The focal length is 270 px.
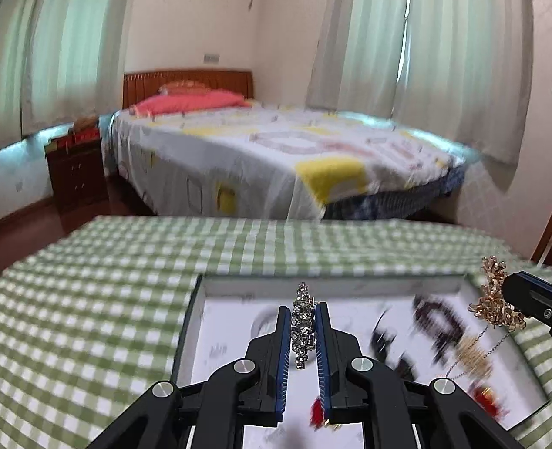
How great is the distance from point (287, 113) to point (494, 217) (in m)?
1.532

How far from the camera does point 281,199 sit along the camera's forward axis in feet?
1.722

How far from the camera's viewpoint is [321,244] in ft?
1.340

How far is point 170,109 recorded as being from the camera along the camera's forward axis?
167.6 centimetres

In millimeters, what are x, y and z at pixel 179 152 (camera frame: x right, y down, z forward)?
(-324, -243, 830)

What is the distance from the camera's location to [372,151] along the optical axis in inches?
32.94

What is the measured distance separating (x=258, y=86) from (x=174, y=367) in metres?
2.855

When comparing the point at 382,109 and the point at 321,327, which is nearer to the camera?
the point at 321,327

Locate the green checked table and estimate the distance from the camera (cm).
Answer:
[82, 303], 24.8 cm

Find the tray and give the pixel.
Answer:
(189,327)

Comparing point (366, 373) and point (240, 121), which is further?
point (240, 121)

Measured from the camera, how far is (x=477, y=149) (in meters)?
1.236

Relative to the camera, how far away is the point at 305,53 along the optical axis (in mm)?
2028

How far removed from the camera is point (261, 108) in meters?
2.068

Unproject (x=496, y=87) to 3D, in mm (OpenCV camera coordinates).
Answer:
(1223, -840, 988)

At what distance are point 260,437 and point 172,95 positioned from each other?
7.176ft

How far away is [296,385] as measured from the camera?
0.190 m

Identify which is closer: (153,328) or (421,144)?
(153,328)

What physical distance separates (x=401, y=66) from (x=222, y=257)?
1836mm
